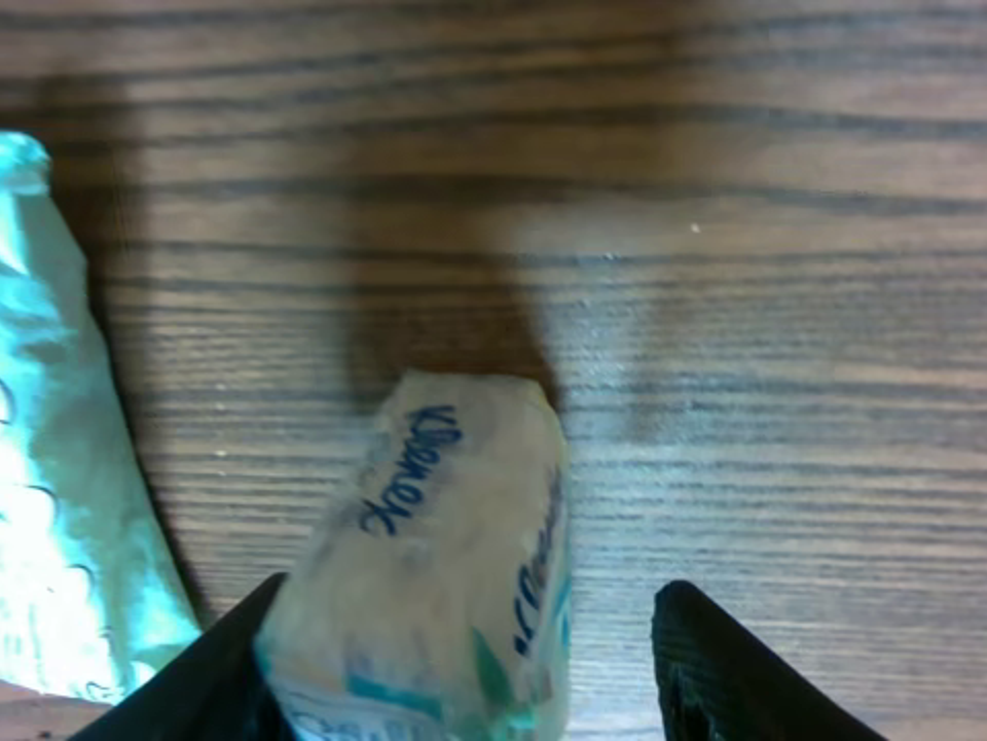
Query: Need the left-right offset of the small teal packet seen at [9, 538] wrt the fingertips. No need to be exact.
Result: From here, 7 cm left.
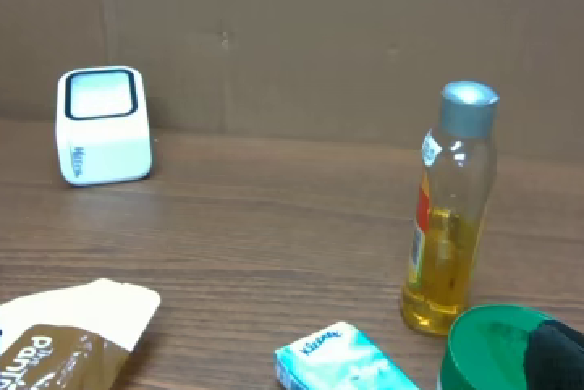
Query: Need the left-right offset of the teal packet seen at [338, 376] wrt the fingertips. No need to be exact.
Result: From here, 3 cm right.
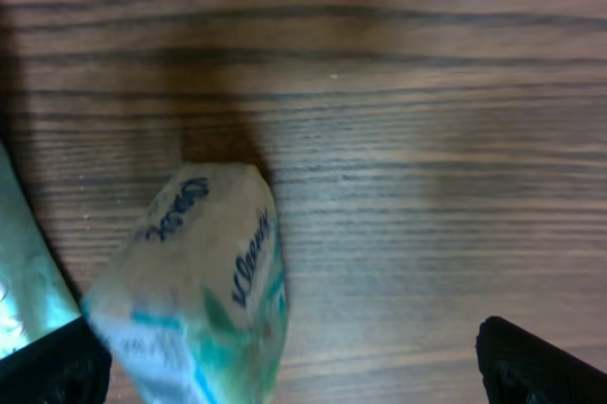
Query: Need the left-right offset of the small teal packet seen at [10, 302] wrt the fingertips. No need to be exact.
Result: From here, 8 cm left.
